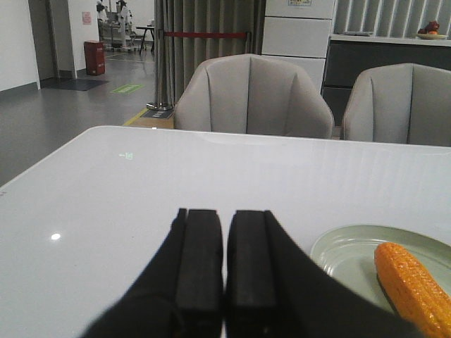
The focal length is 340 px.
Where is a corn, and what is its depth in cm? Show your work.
Location: (418, 298)
Edges: (395, 307), (431, 276)
Span in pixels = √((431 − 395)² + (307 − 276)²) = 48 px
Real span ≈ 4.5 cm
Depth = focal length × real span / span in pixels = 340 × 4.5 / 48 = 31.9 cm
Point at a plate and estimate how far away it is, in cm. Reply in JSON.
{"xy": [343, 251], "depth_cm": 41.6}
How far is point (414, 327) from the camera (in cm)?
6.1
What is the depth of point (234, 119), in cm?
113.9
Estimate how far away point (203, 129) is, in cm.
108.5
